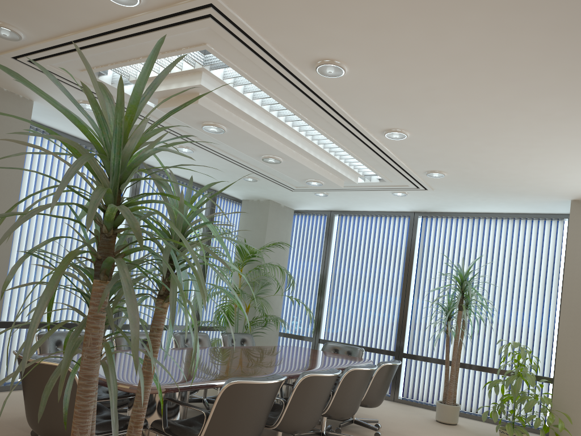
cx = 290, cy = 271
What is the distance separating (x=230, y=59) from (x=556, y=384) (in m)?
5.24

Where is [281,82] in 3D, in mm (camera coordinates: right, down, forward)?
(-71, -1424, 3779)

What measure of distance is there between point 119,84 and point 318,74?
275cm

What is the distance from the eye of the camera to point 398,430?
239 inches

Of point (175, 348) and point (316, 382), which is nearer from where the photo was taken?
point (316, 382)

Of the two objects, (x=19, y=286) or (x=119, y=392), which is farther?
(x=119, y=392)

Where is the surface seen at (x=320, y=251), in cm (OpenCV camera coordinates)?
(54, -35, 906)

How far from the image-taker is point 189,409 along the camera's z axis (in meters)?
5.80

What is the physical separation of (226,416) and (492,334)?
5.29 meters

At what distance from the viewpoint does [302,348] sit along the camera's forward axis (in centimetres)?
688

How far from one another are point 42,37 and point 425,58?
8.74 ft

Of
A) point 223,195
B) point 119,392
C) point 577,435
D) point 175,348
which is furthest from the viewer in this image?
point 223,195

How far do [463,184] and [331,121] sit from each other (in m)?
2.35

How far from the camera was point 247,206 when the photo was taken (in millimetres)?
8762

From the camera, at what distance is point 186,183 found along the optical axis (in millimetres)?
7728

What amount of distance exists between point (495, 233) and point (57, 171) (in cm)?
612

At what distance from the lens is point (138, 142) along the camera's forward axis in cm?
130

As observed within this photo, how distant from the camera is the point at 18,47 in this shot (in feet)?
12.4

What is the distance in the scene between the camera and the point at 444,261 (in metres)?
7.84

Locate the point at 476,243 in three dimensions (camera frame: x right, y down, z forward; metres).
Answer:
(2.85, -0.42, 7.65)

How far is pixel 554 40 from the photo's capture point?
9.22ft

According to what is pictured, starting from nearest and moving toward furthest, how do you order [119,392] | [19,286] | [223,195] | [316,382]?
[19,286] < [316,382] < [119,392] < [223,195]

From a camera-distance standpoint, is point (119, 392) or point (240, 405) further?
point (119, 392)
